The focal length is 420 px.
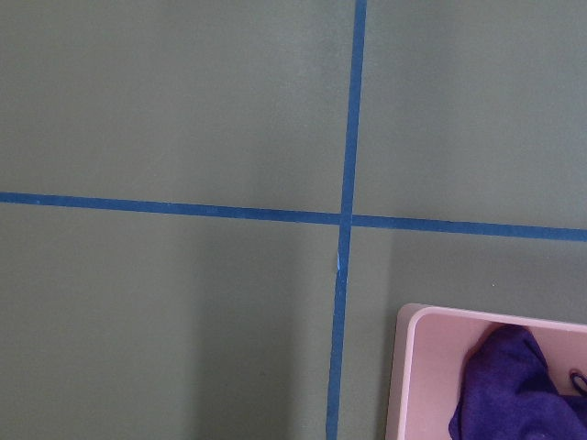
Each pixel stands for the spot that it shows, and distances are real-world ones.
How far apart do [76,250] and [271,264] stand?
7.25 inches

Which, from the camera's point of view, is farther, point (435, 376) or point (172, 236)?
point (172, 236)

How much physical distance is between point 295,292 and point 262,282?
0.101 feet

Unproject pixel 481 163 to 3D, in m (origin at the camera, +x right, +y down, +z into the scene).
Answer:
(0.162, -0.048, 0.367)

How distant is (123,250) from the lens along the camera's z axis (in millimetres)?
391

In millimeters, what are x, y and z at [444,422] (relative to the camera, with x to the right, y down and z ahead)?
(124, 169, 352)

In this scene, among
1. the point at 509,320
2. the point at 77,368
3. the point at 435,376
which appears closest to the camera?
the point at 509,320

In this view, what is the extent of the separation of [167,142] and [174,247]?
97 mm

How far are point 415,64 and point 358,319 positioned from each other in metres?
0.231

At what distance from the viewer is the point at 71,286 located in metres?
0.393

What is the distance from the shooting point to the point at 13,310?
0.397 meters

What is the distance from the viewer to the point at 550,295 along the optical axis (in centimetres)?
35.4

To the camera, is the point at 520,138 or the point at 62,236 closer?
the point at 520,138

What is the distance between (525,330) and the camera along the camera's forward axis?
1.107 ft

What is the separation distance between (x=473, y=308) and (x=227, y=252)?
219 mm

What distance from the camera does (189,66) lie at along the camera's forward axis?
0.397 metres

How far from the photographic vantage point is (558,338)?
0.347 meters

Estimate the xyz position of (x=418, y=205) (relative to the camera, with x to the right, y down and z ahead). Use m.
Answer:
(0.108, -0.011, 0.369)

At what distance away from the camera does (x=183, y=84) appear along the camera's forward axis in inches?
15.61

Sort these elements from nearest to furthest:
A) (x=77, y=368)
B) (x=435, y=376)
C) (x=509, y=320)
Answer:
(x=509, y=320), (x=435, y=376), (x=77, y=368)

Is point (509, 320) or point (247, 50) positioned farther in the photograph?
point (247, 50)

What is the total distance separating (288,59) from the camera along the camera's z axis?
0.389 m

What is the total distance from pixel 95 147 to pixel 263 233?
0.180 meters
